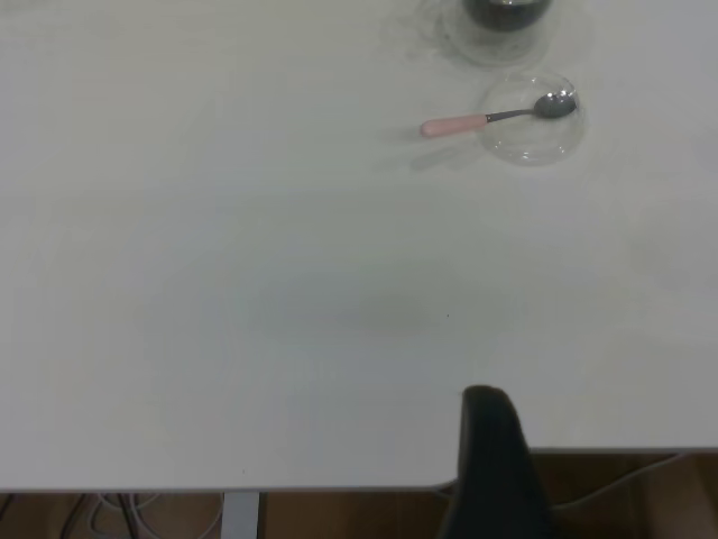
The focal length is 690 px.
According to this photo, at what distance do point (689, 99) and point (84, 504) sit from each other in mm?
1162

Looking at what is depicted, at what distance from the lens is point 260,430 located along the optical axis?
46.7 cm

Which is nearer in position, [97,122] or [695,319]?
[695,319]

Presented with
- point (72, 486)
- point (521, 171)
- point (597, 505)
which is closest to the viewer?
point (72, 486)

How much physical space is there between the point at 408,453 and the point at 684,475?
3.143 ft

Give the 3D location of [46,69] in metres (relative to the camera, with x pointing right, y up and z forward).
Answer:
(-0.278, 0.181, 0.602)

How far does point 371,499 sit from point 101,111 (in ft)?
2.720

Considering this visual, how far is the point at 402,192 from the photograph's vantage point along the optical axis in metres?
0.542

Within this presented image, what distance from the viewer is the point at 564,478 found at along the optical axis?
122.8 cm

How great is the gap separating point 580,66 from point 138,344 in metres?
0.424

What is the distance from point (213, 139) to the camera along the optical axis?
56.7 cm

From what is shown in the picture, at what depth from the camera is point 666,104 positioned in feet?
1.874

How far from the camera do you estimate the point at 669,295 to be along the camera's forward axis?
50.1 cm

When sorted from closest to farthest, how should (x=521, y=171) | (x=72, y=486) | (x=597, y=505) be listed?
(x=72, y=486)
(x=521, y=171)
(x=597, y=505)

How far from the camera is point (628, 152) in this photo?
55.3cm

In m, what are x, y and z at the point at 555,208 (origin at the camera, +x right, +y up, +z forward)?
(0.146, 0.054, 0.534)

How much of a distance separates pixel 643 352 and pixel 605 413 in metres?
0.054

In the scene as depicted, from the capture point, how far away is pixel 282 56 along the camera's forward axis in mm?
602

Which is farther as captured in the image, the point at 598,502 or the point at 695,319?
the point at 598,502

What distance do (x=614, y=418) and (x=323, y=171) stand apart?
11.16 inches

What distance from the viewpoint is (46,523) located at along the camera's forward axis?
123.5 cm

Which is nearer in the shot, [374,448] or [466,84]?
[374,448]

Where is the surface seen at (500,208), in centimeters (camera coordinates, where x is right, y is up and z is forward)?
(10.4, 5.4, 53.5)
